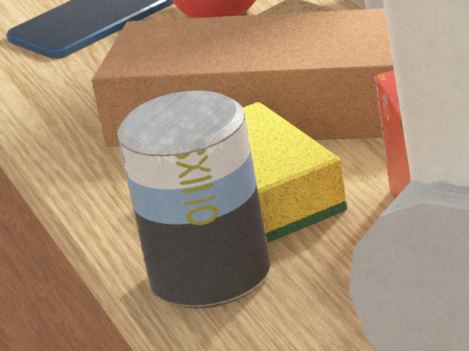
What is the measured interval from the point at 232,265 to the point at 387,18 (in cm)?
32.0

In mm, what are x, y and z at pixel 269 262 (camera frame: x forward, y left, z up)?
(1111, -21, -52)

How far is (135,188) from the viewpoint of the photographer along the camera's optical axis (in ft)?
3.496

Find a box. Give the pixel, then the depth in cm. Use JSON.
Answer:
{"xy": [255, 67], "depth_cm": 124.3}

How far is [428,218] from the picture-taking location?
2.584 feet

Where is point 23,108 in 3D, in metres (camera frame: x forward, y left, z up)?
(1.369, 0.155, 0.049)

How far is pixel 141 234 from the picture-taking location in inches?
42.80

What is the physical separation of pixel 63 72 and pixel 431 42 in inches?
26.95

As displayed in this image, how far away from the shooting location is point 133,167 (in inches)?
41.66

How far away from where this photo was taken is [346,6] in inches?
56.68

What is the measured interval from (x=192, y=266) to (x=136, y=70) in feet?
0.770

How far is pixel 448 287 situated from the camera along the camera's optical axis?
80.1cm

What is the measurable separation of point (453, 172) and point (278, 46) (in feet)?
1.599

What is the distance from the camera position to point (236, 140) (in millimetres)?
1053

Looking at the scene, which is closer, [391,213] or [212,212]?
[391,213]

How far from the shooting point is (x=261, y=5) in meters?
1.466

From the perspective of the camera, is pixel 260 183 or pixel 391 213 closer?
pixel 391 213

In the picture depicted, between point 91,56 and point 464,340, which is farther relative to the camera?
point 91,56
